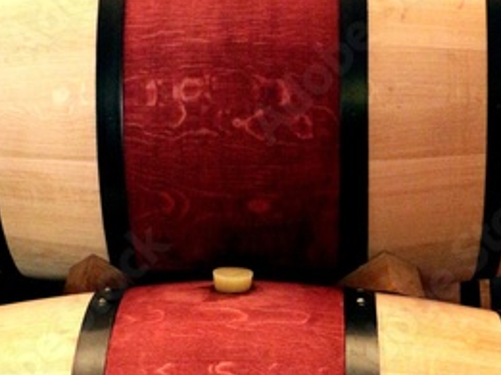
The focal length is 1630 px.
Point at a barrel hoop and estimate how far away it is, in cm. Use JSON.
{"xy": [354, 81], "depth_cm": 280.6}
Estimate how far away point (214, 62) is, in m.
2.823
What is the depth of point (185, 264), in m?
2.970
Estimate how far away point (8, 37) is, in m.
2.954
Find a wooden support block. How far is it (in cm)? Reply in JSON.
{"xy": [386, 275], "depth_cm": 290.5}
